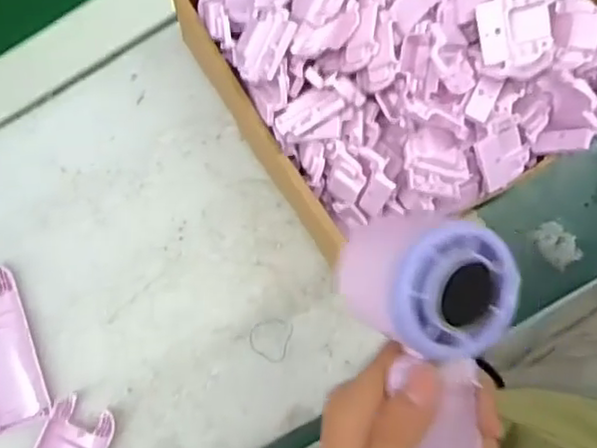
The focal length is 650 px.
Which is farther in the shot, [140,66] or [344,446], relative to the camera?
[140,66]

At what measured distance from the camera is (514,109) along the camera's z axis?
38.5 cm

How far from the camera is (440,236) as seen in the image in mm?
261

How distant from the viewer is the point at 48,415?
0.395m

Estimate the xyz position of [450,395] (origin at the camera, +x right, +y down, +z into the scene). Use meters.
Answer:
(0.071, 0.081, 0.310)

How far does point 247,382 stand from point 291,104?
7.06 inches

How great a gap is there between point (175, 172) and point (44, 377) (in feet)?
0.526

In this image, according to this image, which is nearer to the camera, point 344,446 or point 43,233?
point 344,446

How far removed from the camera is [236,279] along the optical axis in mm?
423

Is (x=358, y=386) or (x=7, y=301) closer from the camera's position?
(x=358, y=386)

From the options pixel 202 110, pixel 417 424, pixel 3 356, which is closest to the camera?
pixel 417 424

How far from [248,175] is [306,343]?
0.117 metres

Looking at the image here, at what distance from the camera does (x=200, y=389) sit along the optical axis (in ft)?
1.353

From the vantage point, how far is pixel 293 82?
1.137 feet

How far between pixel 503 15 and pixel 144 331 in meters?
0.277

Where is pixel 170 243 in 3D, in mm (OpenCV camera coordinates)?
(-86, 13, 426)

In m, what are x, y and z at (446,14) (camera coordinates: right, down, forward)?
(0.076, -0.109, 0.357)

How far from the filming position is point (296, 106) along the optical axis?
0.352 metres

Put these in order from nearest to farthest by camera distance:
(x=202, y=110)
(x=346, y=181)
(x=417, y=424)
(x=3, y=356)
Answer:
1. (x=417, y=424)
2. (x=346, y=181)
3. (x=3, y=356)
4. (x=202, y=110)

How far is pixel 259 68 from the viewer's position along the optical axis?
0.340 metres

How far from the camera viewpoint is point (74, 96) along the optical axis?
1.456ft

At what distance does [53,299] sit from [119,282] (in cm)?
4.5

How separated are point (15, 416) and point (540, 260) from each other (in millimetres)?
352
